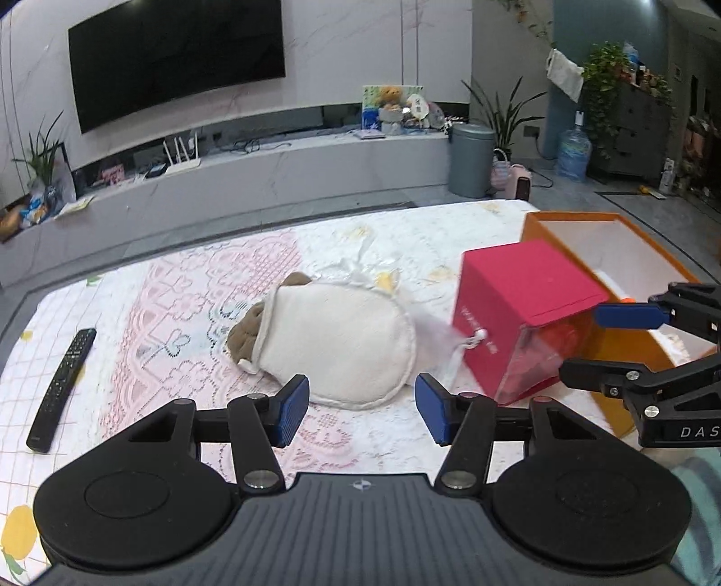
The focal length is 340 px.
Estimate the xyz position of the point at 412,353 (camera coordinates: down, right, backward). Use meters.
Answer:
(0.048, 0.046, -0.318)

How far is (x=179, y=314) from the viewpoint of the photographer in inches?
18.01

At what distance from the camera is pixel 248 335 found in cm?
36.1

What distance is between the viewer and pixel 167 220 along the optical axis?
1585 millimetres

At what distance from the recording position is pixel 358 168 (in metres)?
1.739

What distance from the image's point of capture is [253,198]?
1.674 metres

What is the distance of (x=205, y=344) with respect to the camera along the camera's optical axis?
412 mm

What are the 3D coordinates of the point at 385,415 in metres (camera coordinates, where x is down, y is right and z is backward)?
(0.113, 0.021, -0.325)

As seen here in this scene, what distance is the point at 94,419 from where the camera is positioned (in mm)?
306

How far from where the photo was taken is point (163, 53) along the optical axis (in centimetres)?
114.1

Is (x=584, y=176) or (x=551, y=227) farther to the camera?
(x=584, y=176)

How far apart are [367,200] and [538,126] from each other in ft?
5.206

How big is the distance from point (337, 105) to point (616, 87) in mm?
2226

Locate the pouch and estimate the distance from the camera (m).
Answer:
[342, 342], 0.315 m

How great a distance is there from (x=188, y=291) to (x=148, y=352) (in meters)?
0.134

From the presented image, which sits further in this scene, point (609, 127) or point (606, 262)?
point (609, 127)

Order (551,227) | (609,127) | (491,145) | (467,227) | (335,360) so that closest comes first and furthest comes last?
(335,360) → (551,227) → (467,227) → (491,145) → (609,127)

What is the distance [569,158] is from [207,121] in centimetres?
253.9
